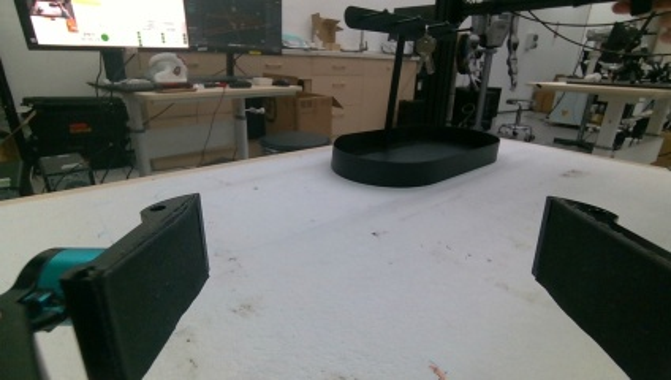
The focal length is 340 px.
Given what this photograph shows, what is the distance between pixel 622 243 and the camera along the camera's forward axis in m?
0.065

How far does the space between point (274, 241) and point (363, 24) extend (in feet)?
0.985

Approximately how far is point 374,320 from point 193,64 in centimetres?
238.2

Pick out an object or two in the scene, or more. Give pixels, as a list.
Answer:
- tray (415,155)

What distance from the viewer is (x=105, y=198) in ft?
1.103

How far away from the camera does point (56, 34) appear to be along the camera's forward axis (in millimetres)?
1272

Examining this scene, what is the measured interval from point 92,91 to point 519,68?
15.296 feet

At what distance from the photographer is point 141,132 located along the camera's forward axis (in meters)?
1.625

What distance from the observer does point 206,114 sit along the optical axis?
77.76 inches

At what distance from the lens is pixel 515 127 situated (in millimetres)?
3831

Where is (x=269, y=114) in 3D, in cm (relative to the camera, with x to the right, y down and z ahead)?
(-45.1, -51.4, 234.9)

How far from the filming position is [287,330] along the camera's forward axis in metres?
0.182

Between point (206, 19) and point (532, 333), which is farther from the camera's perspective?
point (206, 19)

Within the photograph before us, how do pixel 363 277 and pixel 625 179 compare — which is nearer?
pixel 363 277

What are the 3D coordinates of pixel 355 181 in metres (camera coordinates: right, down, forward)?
(0.023, -0.010, 0.405)

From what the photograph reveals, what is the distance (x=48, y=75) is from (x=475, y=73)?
371.3cm

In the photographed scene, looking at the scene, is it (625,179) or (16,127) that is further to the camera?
(16,127)

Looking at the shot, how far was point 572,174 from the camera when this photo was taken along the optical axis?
18.34 inches
